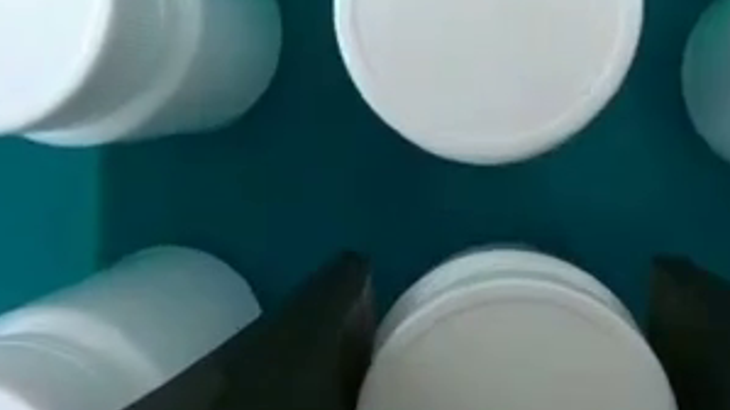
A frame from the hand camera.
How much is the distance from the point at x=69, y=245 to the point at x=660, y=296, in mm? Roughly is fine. Around 120 millimeters
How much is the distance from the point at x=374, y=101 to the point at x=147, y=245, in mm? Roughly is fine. Around 93 millimeters
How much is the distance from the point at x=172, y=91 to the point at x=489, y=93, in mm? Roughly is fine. Around 51 millimeters
